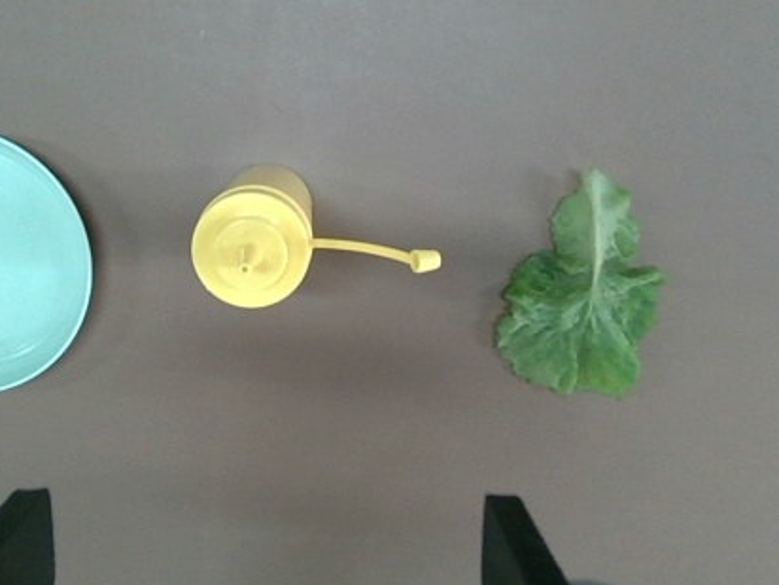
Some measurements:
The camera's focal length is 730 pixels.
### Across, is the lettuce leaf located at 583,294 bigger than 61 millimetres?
yes

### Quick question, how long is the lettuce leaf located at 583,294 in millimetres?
159 millimetres

